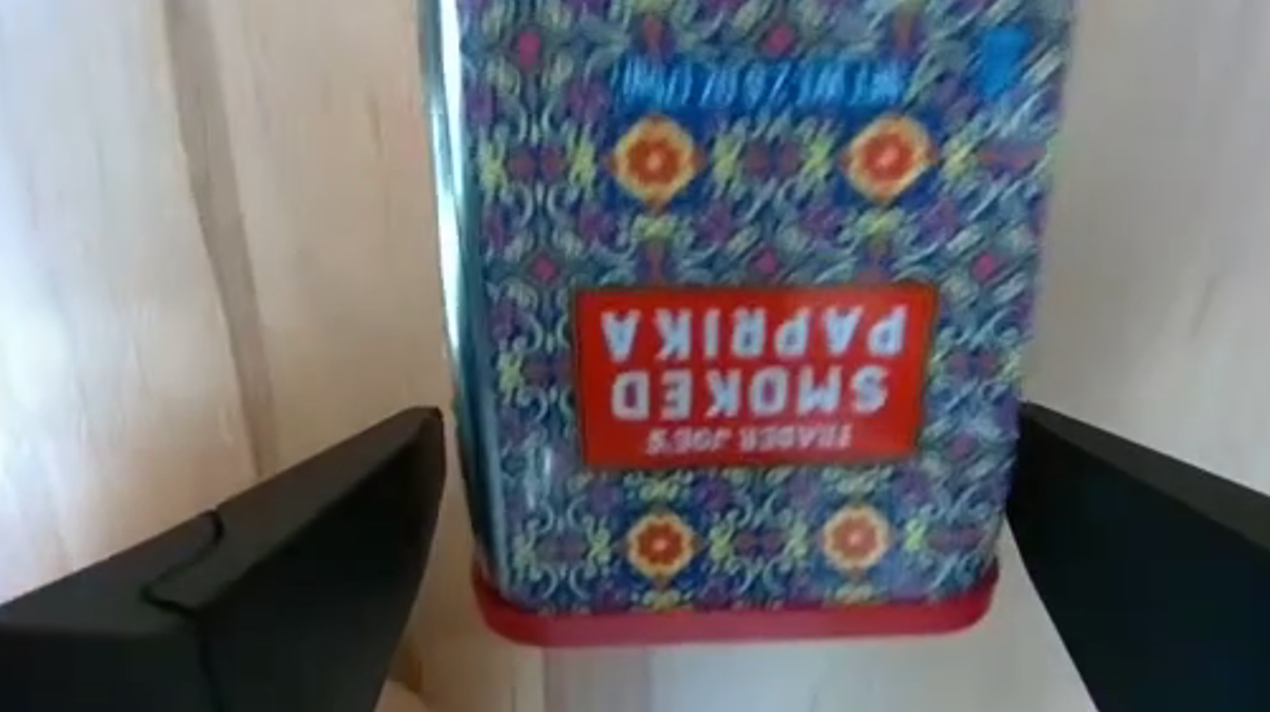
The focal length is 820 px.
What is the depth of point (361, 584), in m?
0.083
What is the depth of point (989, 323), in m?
0.081
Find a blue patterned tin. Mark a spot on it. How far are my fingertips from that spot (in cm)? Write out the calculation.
Where the fingertips would meet: pixel (724, 437), depth ≈ 11.0 cm
Blue patterned tin: pixel (746, 264), depth ≈ 7.9 cm
Forward = object depth − fingertip depth = 7.9 − 11.0 = -3.1 cm
Right of the fingertips ≈ -0.1 cm
Down from the fingertips ≈ -2.2 cm
Straight-line distance = √(forward² + right² + down²) = √((-3.1)² + (-0.1)² + (-2.2)²) = 3.8 cm
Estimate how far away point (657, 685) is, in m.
0.162
